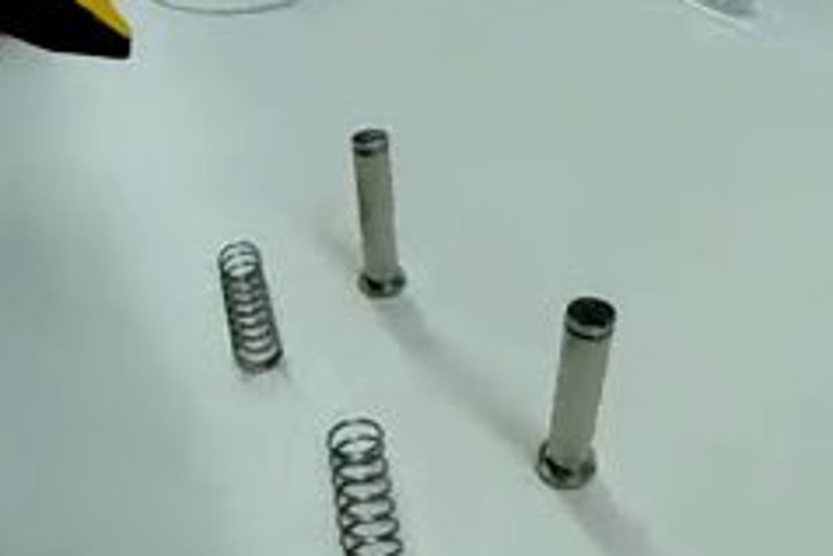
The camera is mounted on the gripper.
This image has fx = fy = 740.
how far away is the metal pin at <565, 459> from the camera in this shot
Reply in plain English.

The image puts the metal pin at <565, 459> at a depth of 19 centimeters.

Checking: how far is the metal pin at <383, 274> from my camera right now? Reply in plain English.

The image puts the metal pin at <383, 274> at a depth of 24 centimeters.

